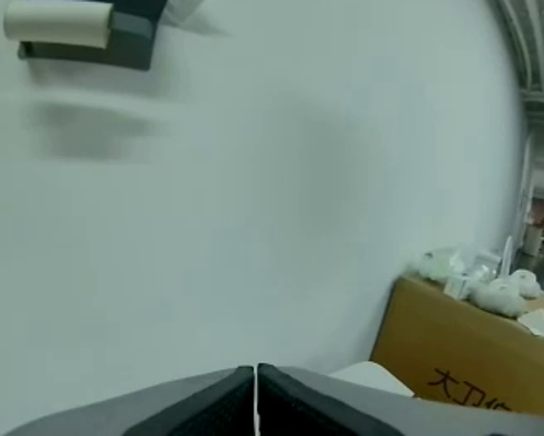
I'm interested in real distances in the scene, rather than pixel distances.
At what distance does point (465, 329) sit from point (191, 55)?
32.63 inches

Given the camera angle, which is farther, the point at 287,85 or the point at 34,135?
the point at 287,85

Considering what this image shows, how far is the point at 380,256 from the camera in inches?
25.80

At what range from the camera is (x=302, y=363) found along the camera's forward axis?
0.562 metres

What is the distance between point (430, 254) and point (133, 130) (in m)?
0.895

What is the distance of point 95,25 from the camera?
0.552 feet

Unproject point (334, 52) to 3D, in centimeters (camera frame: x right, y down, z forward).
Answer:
(12.5, -32.4, 44.9)

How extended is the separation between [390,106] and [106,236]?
64.9 centimetres

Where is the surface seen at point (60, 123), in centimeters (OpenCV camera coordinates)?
(-24.7, -12.0, 23.4)

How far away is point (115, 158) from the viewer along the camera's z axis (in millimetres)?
279

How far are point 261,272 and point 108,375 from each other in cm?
31.3

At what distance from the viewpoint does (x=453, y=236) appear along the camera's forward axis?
1.003m

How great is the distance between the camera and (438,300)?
24.20 inches

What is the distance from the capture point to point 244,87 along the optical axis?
362mm

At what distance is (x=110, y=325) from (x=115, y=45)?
0.364m

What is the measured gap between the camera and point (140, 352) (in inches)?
13.06

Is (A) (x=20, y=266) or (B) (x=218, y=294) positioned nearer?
(A) (x=20, y=266)

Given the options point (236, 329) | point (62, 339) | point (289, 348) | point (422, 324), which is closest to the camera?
point (62, 339)

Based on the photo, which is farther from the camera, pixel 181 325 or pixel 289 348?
pixel 289 348

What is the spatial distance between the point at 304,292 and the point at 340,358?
0.321 m

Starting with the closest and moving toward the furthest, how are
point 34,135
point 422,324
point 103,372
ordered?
point 34,135 < point 103,372 < point 422,324

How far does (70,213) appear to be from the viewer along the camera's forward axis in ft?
0.840

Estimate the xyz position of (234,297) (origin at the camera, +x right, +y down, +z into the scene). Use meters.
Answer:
(-0.063, 0.137, 0.415)
